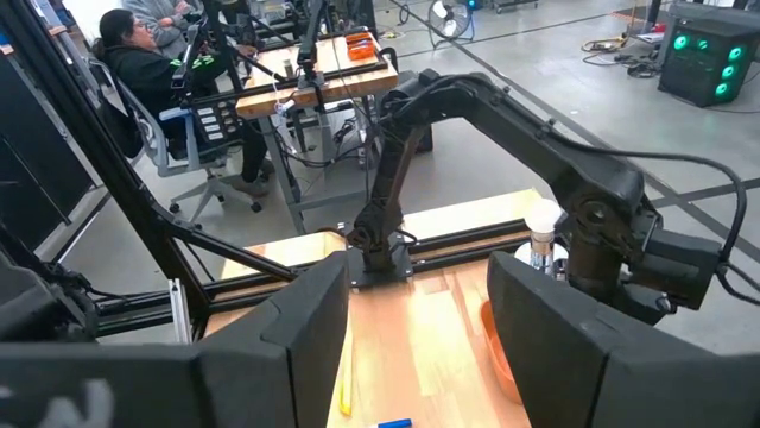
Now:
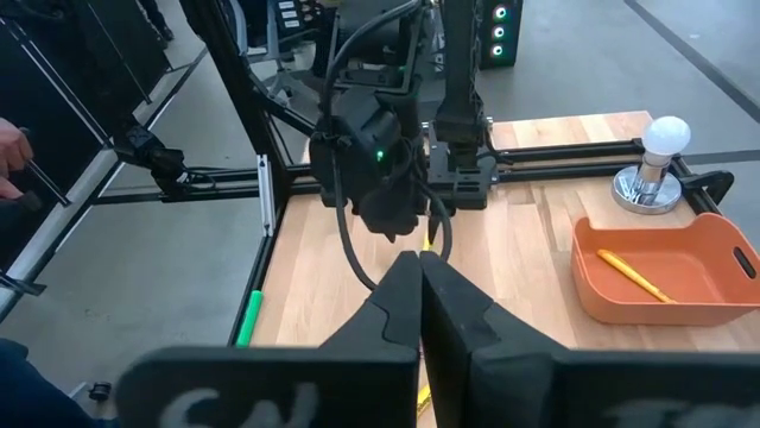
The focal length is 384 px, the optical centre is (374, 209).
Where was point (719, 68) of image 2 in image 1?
[598, 136]
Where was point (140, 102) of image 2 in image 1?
[58, 225]
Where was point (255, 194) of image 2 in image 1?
[169, 319]
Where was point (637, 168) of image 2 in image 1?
[530, 244]
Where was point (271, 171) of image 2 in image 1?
[185, 294]
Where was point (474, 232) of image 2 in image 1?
[395, 326]
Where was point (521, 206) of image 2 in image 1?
[437, 294]
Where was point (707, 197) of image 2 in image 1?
hidden
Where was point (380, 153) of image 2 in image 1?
moved
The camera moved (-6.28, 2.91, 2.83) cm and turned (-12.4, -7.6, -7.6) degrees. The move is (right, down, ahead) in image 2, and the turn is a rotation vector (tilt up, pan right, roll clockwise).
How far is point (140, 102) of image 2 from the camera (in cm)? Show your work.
In image 1: (58, 225)
Lens distortion: small
Without the rotation = (58, 225) rotated by (12.4, 7.6, 7.6) degrees = (135, 107)
Parallax in x = 135 - 140 = -5 px, too small to triangulate
Estimated depth ≈ 276.6 cm
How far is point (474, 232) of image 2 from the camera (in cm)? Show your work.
In image 1: (395, 326)
Lens distortion: small
Without the rotation = (395, 326) rotated by (12.4, 7.6, 7.6) degrees = (435, 246)
Parallax in x = 435 - 474 = -39 px
Pixels from centre = 435 - 374 = 61 px
Depth = (focal length * move right - pixels from centre * move ahead) / parallax = (384 * (-6.28) - 61 * 2.83) / (-39) = (-2411.52 - 172.63) / (-39) = -2584.15 / (-39) = 66.3 cm
